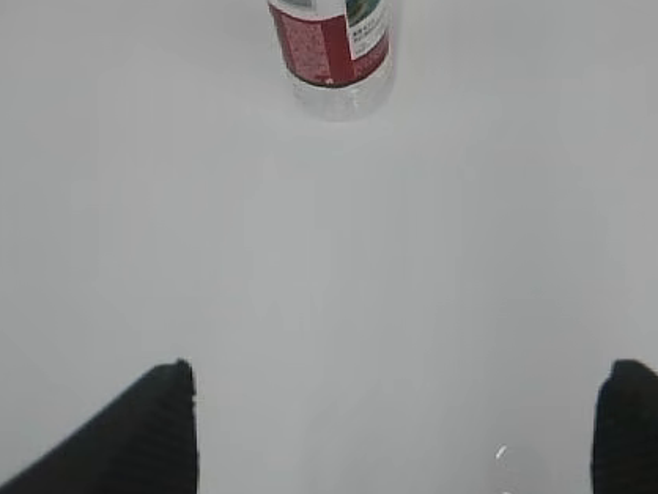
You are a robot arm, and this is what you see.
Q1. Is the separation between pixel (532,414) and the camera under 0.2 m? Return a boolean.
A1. false

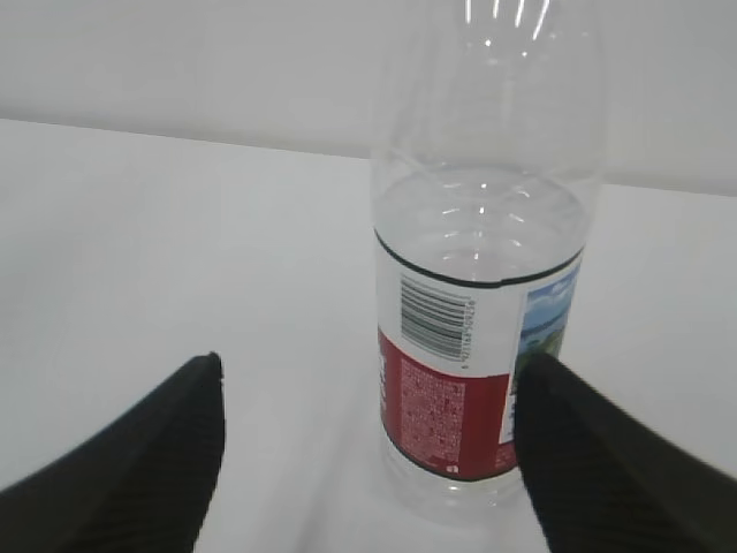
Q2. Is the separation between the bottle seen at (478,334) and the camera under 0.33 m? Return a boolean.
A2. true

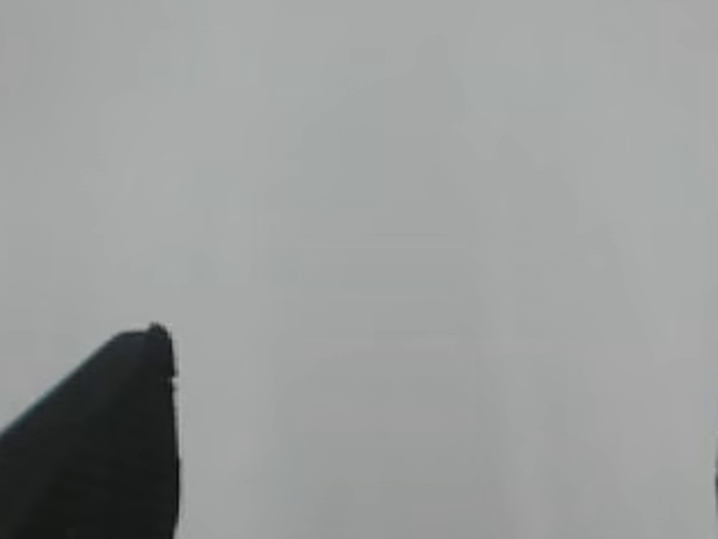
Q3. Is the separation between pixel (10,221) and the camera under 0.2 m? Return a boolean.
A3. false

